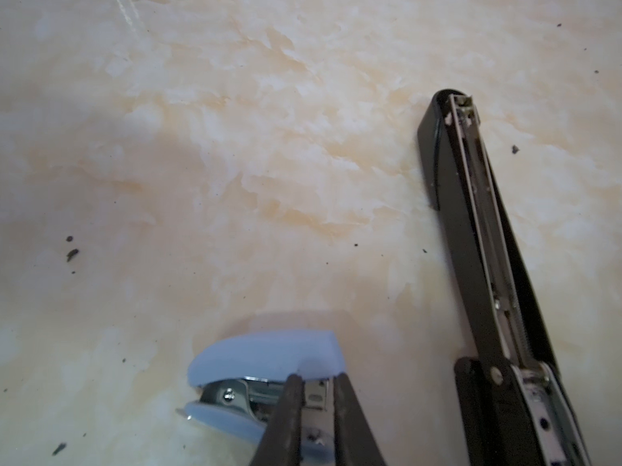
[INFO] larger camera distance the spot at pixel (350,202) or the spot at pixel (363,396): the spot at pixel (350,202)
[INFO] larger camera distance the spot at pixel (371,380) or the spot at pixel (60,192): the spot at pixel (60,192)
[INFO] larger camera distance the spot at pixel (28,442) or the spot at pixel (562,326): the spot at pixel (562,326)
[INFO] the spot at pixel (28,442) ↔ the spot at pixel (562,326) distance: 9.7 in
[INFO] lens-to-spot at pixel (130,348) distance: 4.9 in
[INFO] d(the spot at pixel (371,380), the spot at pixel (350,202)): 3.4 in
